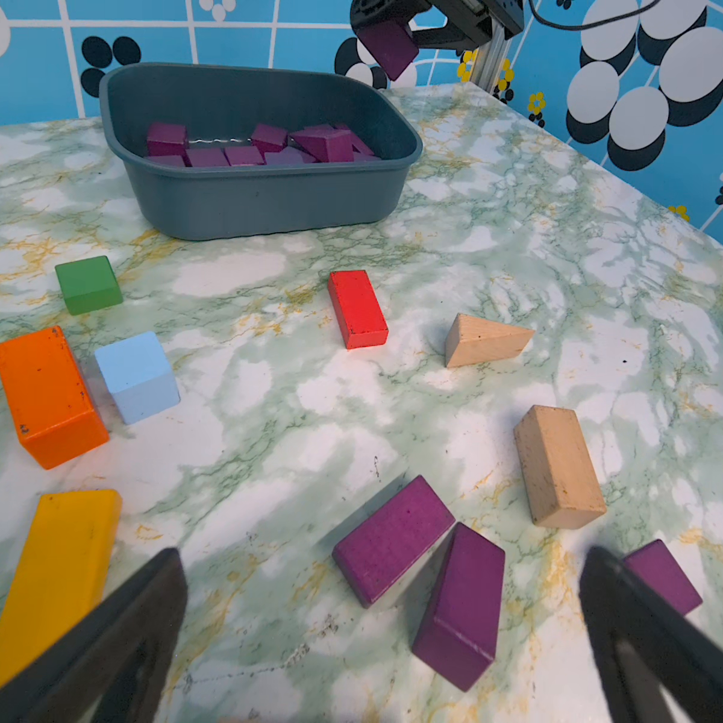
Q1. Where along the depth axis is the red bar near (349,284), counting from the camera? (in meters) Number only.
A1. 0.306

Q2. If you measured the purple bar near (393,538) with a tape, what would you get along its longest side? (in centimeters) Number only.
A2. 6.1

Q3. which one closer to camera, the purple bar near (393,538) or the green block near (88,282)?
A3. purple bar

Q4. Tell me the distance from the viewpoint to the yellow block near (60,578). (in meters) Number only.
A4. 0.163

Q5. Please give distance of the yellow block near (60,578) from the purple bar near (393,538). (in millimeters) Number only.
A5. 142

